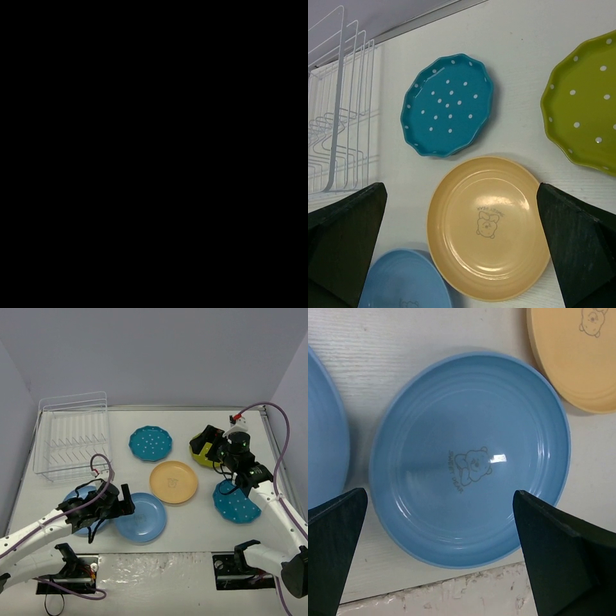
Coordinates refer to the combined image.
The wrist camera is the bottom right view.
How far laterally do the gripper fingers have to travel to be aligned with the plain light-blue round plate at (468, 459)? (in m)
Right by 0.023 m.
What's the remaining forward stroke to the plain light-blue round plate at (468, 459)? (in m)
0.076 m.
